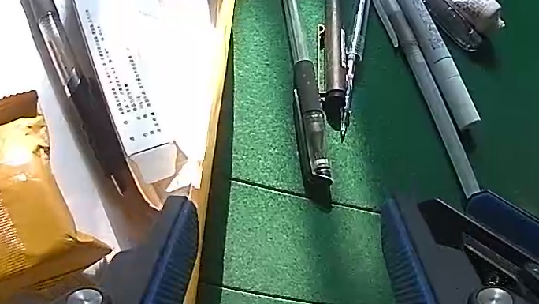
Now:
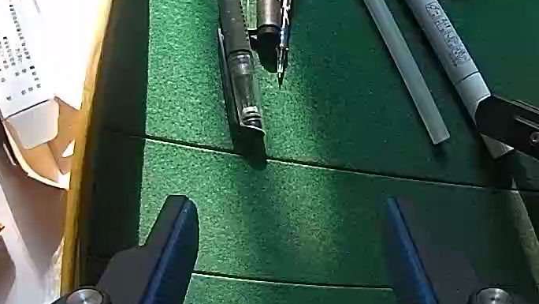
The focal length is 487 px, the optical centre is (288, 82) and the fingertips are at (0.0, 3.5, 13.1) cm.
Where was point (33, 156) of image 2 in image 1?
[152, 190]
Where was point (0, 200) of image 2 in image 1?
[104, 225]
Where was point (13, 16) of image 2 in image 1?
[132, 66]
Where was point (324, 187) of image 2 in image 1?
[377, 230]
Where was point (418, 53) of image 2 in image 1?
[457, 120]
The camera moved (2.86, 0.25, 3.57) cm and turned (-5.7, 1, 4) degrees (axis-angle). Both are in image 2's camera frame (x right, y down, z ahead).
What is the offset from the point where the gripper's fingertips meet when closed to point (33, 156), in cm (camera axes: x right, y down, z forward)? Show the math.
Same point in image 1: (152, 190)
Lens distortion: too large to triangulate
Depth by eye ≈ 13.2 cm
Right of the camera ≈ -7.7 cm
Down from the camera ≈ 2.3 cm
Offset = (right, down, depth) − fingertips = (-7.7, 2.3, 13.2) − (0.0, 3.5, 13.1) = (-7.7, -1.2, 0.1) cm
Between the fingers? no
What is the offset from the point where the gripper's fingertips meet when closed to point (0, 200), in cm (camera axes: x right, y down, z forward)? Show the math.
Same point in image 1: (104, 225)
Lens distortion: too large to triangulate
Depth by eye ≈ 14.6 cm
Right of the camera ≈ -10.1 cm
Down from the camera ≈ 4.2 cm
Offset = (right, down, depth) − fingertips = (-10.1, 4.2, 14.6) − (0.0, 3.5, 13.1) = (-10.1, 0.7, 1.5) cm
Between the fingers? no
